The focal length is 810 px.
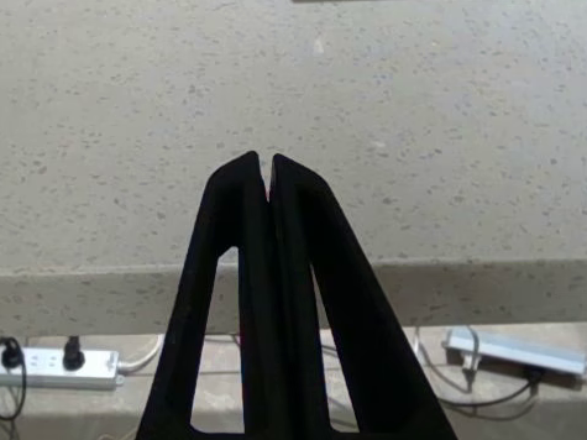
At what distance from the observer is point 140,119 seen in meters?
0.396

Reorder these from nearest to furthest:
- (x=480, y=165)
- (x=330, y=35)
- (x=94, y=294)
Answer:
(x=94, y=294)
(x=480, y=165)
(x=330, y=35)

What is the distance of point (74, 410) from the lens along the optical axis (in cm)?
124.6

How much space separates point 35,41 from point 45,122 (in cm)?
8.1

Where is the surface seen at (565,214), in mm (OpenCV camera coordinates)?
(115, -2, 362)

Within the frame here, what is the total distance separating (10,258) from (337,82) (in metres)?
0.198

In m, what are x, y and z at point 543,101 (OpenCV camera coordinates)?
(0.125, -0.060, 0.428)

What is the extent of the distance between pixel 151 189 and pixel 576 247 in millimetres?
180

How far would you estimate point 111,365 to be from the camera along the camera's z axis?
4.298 feet

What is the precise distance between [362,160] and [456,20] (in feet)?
0.497

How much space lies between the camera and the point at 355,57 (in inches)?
17.76

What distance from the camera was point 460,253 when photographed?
339mm

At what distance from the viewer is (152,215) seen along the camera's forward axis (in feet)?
1.129

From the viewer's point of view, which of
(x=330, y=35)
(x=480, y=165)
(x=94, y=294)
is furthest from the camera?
(x=330, y=35)

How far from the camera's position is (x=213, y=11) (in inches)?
19.02

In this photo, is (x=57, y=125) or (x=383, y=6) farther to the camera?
(x=383, y=6)

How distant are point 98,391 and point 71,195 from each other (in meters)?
0.992

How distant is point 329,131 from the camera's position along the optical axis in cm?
39.8

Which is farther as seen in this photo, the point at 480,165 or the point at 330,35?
the point at 330,35

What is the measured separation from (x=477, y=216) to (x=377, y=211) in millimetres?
42

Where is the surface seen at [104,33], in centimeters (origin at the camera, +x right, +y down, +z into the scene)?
(-10.9, -10.6, 45.7)

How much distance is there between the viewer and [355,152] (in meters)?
0.387
